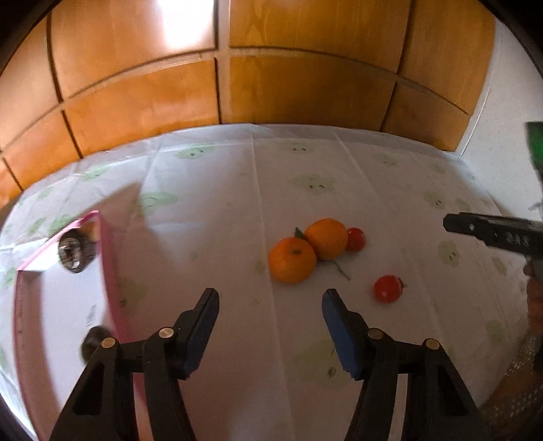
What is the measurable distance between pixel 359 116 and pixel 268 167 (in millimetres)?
297

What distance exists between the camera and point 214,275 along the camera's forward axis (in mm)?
181

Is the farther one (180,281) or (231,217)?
(231,217)

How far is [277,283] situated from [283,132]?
29.0cm

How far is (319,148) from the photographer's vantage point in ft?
1.076

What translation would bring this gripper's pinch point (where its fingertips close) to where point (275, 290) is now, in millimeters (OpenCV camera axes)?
(5, 13, 46)

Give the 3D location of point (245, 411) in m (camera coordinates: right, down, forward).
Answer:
(-0.018, 0.128, 0.112)

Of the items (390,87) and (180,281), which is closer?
(180,281)

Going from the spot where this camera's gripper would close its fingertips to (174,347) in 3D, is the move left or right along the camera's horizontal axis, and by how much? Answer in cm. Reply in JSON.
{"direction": "left", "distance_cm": 3.7}

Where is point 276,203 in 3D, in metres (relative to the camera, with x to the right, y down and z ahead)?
(0.008, -0.038, 0.241)

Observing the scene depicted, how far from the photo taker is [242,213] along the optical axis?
0.744 feet

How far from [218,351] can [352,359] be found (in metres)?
0.112

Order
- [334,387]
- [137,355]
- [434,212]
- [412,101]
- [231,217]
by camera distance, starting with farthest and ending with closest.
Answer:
1. [412,101]
2. [434,212]
3. [231,217]
4. [334,387]
5. [137,355]

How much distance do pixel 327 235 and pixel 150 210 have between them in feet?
0.659

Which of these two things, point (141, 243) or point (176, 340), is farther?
point (141, 243)

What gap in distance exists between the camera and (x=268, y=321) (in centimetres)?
16.0

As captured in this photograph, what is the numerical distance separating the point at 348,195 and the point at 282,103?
0.248 m

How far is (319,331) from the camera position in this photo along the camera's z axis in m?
0.156

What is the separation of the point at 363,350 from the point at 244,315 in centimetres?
11.3

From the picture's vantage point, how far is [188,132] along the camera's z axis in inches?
13.55

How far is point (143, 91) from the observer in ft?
0.900

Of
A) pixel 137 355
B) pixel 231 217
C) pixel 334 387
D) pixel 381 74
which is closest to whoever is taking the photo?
pixel 137 355

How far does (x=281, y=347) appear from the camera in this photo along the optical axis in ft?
0.482

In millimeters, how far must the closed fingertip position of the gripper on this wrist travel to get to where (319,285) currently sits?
70

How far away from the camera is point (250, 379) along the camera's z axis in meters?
0.129

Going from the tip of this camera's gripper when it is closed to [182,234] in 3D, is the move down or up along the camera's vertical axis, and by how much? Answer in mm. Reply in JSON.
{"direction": "up", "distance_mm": 37}

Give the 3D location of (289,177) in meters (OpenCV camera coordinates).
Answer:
(0.027, -0.079, 0.273)
